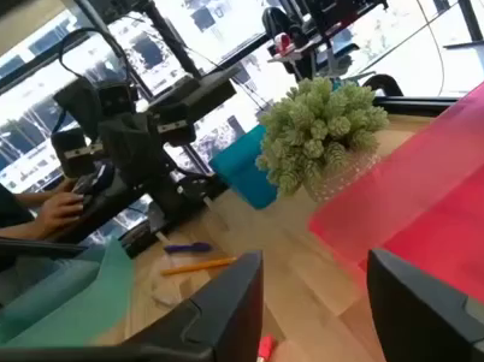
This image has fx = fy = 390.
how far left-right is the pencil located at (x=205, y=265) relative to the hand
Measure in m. Estimate: 0.115 m left.
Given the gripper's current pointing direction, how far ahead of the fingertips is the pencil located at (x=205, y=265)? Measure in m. Something like 0.368 m.
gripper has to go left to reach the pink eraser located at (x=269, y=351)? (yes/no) Yes
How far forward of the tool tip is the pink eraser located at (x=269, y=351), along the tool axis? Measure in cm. Roughly 17.1 cm ahead of the tips.
